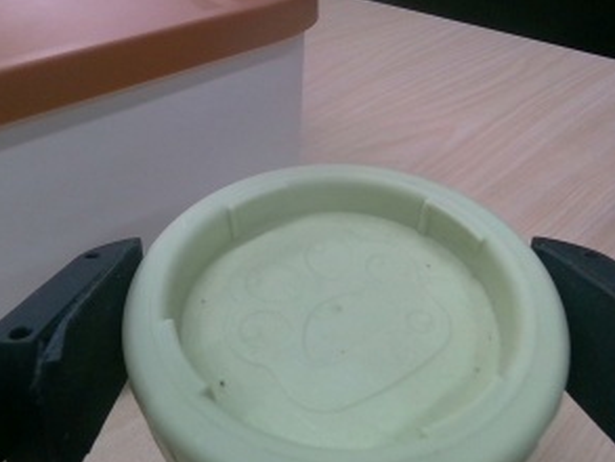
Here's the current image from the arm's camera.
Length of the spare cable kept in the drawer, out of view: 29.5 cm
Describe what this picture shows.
A round, pale green object with a raised rim and a faint embossed design sits between two dark gripper fingers, with a white box with an orange-brown top behind it on a light wood-grain surface.
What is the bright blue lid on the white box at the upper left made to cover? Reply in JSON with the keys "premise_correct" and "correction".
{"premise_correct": false, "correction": "The lid on the white box is orange-brown, not bright blue; it covers the top of the box."}
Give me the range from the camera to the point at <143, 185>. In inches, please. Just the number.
5.9
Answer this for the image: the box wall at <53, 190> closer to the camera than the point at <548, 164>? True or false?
True
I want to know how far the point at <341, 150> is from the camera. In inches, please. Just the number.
10.5
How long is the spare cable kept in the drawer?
The spare cable is 29.5 cm long.
